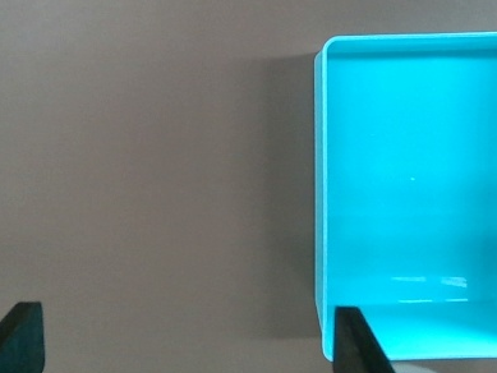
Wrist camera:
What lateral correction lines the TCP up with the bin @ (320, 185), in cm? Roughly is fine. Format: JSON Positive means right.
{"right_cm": 12}
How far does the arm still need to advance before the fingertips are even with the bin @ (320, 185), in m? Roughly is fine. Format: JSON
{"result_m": 0.36}
